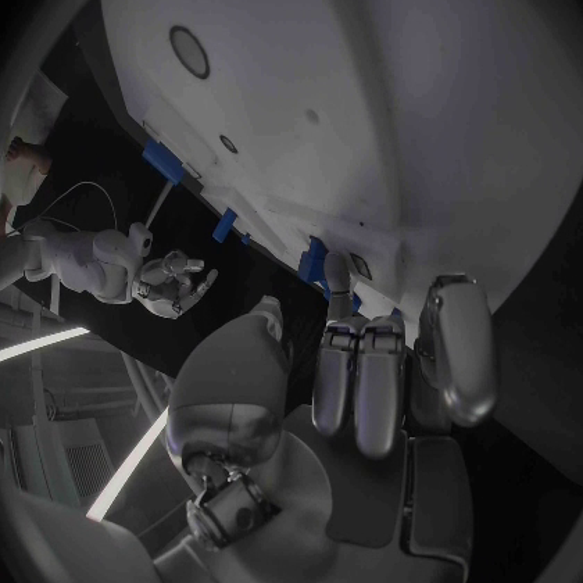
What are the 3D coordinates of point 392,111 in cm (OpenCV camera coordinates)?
(2.5, -3.8, 3.6)

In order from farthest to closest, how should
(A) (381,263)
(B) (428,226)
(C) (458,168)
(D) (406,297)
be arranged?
(D) (406,297), (A) (381,263), (B) (428,226), (C) (458,168)

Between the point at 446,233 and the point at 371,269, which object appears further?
the point at 371,269

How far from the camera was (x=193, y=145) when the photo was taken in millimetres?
130

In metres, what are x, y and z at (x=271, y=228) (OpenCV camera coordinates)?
(-0.026, -0.063, 0.230)

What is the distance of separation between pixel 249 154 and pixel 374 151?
2.82 inches

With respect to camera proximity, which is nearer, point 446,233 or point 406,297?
point 446,233

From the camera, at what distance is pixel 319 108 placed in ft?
0.136

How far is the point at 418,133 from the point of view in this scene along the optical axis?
0.035 m

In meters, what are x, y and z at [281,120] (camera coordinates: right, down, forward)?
(-0.004, -0.047, 0.054)

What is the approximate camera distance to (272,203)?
0.147 m

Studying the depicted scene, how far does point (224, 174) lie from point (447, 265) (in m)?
0.198

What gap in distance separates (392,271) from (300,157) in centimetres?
6.2

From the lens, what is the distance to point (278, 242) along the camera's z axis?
0.253 metres

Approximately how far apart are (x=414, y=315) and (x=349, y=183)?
0.115m

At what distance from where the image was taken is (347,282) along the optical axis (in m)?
0.123

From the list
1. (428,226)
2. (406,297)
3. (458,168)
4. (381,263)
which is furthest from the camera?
(406,297)

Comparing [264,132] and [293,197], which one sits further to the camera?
[293,197]

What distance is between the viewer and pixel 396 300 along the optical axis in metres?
0.111

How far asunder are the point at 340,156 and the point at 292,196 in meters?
0.051

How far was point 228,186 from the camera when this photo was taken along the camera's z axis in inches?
8.02

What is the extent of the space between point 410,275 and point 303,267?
0.236 ft

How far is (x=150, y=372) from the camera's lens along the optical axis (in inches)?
74.12
